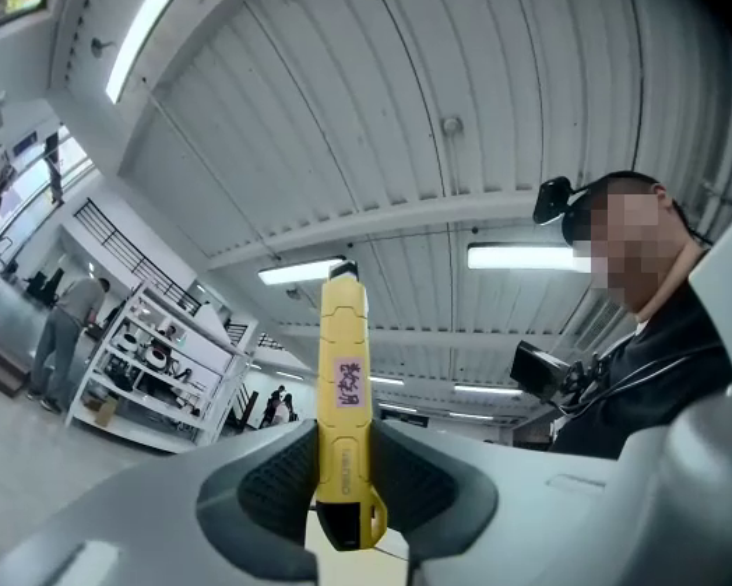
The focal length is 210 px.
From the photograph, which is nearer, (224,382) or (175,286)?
(224,382)

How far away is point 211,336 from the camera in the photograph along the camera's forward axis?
103.02 inches

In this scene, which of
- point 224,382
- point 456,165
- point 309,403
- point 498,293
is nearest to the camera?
point 456,165

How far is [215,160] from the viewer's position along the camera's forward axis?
1577 millimetres

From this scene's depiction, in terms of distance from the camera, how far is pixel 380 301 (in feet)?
9.156

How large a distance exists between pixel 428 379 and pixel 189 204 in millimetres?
5379

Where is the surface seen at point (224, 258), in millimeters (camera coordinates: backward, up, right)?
(-2579, 534, -1972)

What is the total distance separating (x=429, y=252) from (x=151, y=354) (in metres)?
3.366

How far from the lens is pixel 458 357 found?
342.5 centimetres

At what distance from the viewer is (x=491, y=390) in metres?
3.255

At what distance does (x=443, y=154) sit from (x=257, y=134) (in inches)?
56.02

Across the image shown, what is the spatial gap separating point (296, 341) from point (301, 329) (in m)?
0.999

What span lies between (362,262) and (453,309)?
1264mm

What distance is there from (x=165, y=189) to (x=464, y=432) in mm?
8665

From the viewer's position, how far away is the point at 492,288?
2123 mm

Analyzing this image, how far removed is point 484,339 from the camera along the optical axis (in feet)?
8.828

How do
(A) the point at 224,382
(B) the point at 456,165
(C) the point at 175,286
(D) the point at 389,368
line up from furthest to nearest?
(C) the point at 175,286, (D) the point at 389,368, (A) the point at 224,382, (B) the point at 456,165

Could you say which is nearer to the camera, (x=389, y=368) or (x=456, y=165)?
(x=456, y=165)

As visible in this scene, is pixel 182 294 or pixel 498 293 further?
pixel 182 294

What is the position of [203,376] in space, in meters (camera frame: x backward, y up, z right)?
(-4.701, -2.346, -4.648)

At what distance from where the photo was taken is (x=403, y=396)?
19.688 feet

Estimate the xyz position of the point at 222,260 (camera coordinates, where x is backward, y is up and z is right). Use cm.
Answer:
(-256.2, 49.3, -198.4)

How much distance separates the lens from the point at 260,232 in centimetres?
226.9
